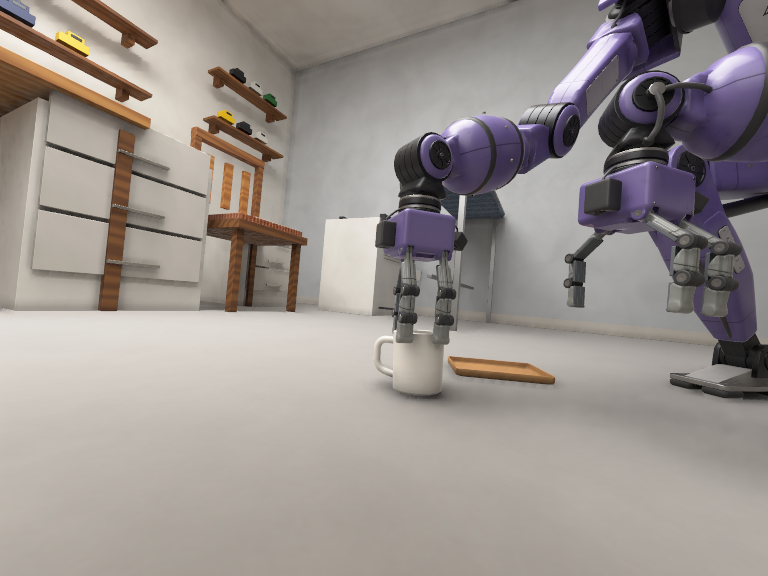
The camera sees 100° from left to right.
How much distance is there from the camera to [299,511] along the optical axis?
0.196 meters

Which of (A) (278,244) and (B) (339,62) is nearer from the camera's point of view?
(A) (278,244)

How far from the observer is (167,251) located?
1.381 m

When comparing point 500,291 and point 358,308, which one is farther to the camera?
point 500,291

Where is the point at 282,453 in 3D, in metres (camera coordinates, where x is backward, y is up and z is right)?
(-0.264, -0.136, -0.083)

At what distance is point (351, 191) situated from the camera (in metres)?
3.204

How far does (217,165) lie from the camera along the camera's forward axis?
286.9cm

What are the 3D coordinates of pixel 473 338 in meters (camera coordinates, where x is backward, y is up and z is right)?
(-1.273, -0.200, 0.354)

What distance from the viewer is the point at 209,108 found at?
9.096ft

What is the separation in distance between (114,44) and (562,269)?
3.450 meters

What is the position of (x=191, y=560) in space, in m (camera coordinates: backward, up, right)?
(-0.156, -0.132, -0.093)

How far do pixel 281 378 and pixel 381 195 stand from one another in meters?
2.757

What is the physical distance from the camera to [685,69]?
208.4 cm

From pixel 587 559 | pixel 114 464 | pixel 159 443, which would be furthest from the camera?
pixel 159 443

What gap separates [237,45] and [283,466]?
3839 mm

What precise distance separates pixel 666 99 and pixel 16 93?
1775mm

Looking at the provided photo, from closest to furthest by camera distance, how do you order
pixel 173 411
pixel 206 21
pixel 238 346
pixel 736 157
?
pixel 173 411
pixel 736 157
pixel 238 346
pixel 206 21

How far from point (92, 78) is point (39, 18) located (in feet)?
1.036

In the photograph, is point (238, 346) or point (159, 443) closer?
point (159, 443)

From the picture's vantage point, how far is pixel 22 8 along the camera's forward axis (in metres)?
1.616

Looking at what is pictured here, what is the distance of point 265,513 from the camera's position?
0.192 meters

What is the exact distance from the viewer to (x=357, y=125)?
126.78 inches

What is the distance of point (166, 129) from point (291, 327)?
233.0 centimetres
